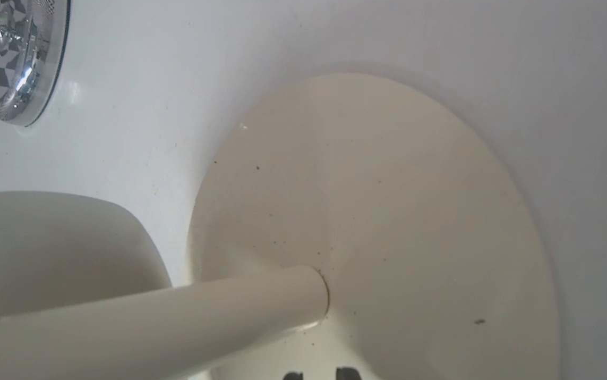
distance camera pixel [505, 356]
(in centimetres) 9.5
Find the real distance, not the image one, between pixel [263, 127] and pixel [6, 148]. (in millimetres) 358
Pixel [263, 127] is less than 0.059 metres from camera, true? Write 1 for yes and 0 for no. 0
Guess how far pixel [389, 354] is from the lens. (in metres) 0.110
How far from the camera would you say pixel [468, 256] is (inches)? 4.0
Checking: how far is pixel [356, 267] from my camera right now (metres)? 0.119
